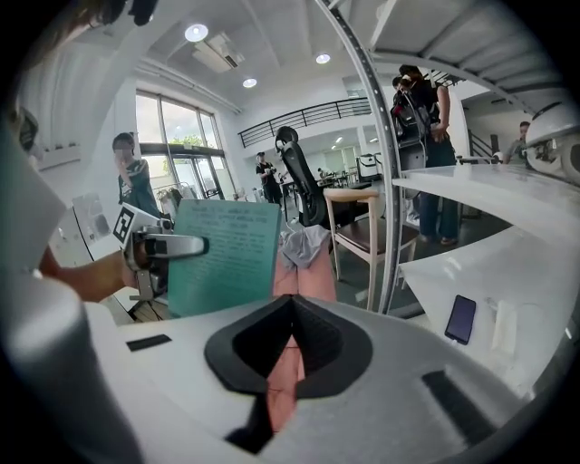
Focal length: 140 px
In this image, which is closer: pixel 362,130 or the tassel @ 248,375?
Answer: no tassel visible
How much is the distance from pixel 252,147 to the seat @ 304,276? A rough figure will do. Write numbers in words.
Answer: six hundred fifty-three centimetres
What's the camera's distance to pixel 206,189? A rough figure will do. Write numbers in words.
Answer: three hundred eighty-seven centimetres
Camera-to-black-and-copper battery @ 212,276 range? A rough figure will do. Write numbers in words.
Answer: not in view
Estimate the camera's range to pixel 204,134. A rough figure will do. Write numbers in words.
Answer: three hundred ninety-one centimetres
